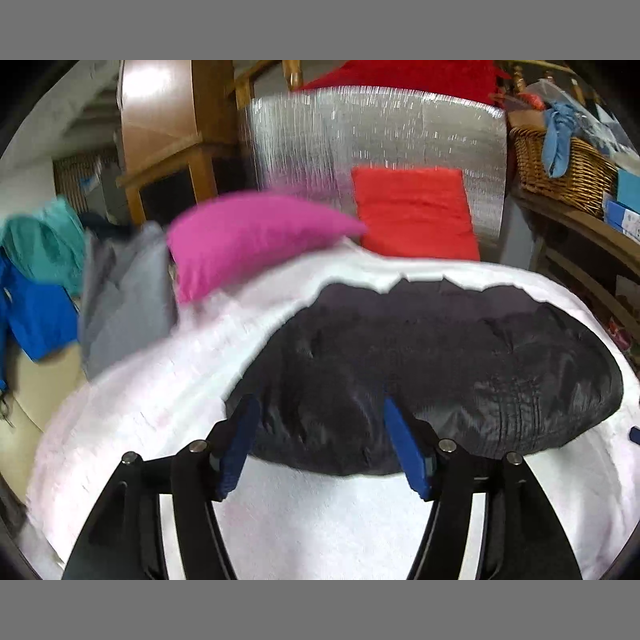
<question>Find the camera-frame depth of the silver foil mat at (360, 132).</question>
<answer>~0.626 m</answer>
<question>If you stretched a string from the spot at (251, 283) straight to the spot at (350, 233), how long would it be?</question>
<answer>~0.231 m</answer>
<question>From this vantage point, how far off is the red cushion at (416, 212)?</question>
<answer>~0.644 m</answer>
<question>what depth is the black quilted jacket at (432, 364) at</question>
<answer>~0.248 m</answer>
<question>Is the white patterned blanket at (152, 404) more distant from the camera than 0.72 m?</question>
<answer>no</answer>
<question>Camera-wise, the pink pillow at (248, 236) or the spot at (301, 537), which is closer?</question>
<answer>the spot at (301, 537)</answer>
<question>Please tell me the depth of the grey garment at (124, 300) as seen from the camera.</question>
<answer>~0.431 m</answer>
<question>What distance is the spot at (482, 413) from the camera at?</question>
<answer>~0.179 m</answer>
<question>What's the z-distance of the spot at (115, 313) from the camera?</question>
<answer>~0.413 m</answer>
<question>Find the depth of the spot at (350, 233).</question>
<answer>~0.470 m</answer>
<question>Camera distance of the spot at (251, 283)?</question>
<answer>~0.496 m</answer>
